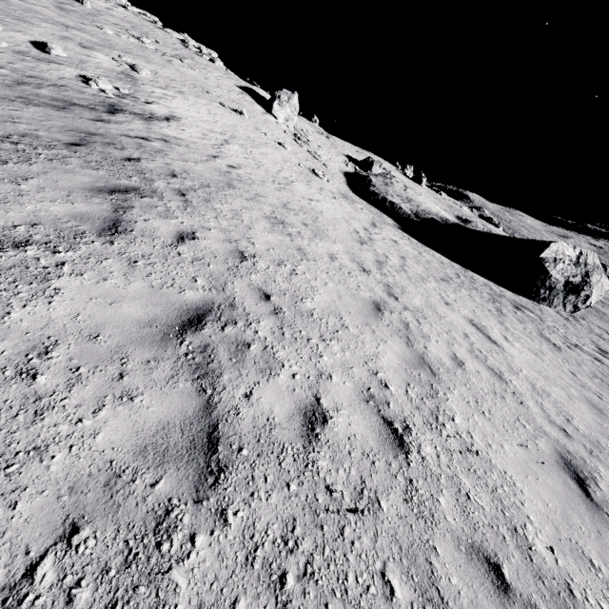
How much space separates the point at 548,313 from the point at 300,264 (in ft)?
77.2

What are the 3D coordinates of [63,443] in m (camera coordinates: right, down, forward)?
(-1.80, 1.04, 2.28)

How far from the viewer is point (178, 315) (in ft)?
12.7

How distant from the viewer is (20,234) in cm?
396

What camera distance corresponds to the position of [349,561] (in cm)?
235

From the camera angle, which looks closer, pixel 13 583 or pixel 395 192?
pixel 13 583

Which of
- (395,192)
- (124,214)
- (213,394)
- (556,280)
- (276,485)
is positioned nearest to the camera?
(276,485)

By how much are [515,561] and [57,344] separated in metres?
4.77

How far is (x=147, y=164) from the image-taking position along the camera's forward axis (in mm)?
8156

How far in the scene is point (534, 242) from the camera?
24.3 metres

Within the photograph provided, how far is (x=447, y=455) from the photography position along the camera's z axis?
3.71 metres

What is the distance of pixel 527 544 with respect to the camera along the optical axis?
10.0ft

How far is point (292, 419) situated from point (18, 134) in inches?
333

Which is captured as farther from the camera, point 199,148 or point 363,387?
point 199,148

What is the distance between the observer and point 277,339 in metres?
4.23

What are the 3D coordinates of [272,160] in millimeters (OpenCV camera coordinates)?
(-2081, -9410, 19875)

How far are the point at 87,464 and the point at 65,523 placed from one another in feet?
1.23

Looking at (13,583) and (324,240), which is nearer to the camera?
(13,583)

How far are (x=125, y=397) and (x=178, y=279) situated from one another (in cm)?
215

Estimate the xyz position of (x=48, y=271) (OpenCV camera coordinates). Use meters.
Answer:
(-3.05, -0.39, 3.62)

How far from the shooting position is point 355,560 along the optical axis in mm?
2367

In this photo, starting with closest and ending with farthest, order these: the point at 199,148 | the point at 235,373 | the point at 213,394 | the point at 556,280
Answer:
the point at 213,394
the point at 235,373
the point at 199,148
the point at 556,280

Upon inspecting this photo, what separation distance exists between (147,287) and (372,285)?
17.9 feet
